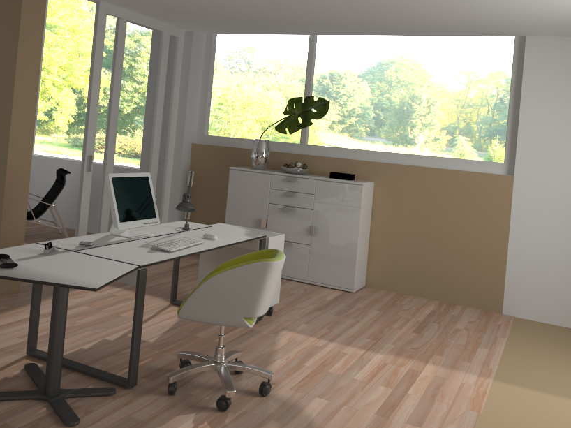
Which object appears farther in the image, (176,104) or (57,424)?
(176,104)

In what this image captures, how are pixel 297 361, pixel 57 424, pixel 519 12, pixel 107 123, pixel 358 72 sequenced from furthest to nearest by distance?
pixel 358 72 > pixel 107 123 > pixel 519 12 > pixel 297 361 > pixel 57 424

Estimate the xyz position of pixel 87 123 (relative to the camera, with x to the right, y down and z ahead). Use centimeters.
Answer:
(-190, -86, 578)

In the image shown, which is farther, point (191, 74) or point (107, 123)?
point (191, 74)

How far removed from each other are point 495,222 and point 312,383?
294 centimetres

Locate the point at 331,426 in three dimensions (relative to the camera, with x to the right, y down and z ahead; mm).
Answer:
(237, 1091, 3397)

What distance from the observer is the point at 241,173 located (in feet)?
21.9

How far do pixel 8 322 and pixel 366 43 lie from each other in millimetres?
4361

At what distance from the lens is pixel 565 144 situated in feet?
18.7

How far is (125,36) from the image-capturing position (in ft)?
19.9

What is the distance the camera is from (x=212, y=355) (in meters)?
4.20

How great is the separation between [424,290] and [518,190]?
1348 mm

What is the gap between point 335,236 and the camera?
6.28 metres

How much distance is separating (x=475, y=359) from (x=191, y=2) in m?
3.75

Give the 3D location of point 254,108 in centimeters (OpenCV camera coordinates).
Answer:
(-36, -123, 708)

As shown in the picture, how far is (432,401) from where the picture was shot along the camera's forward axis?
386cm

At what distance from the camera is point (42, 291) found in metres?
5.23

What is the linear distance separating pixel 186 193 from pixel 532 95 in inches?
136

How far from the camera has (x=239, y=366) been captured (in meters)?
3.66

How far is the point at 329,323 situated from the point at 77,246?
2.25m

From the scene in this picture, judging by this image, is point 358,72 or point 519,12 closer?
point 519,12

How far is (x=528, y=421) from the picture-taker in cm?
374

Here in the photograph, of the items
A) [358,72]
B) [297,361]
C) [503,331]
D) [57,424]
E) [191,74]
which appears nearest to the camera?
[57,424]
